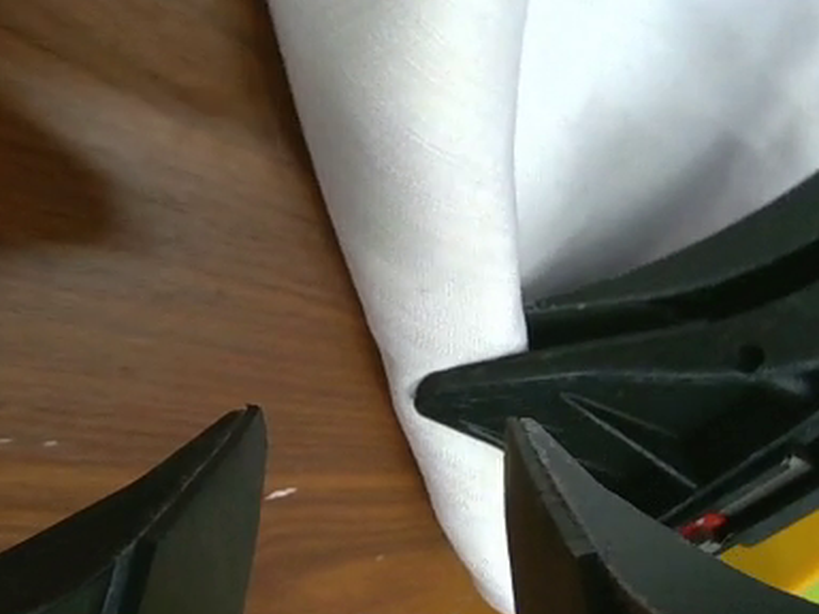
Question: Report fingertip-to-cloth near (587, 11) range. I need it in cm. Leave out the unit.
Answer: 11.4

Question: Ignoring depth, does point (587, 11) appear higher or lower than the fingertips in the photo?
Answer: higher

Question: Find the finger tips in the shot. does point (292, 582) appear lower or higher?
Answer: lower

